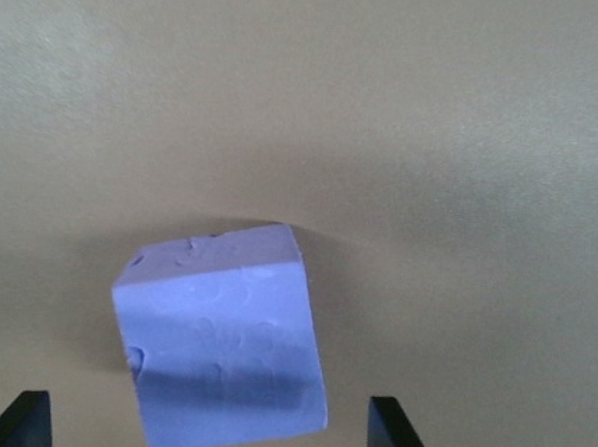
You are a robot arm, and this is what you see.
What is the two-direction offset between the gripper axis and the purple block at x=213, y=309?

1 mm right and 34 mm up

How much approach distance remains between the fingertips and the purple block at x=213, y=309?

about 6 mm

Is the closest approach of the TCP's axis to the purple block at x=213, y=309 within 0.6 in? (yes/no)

no

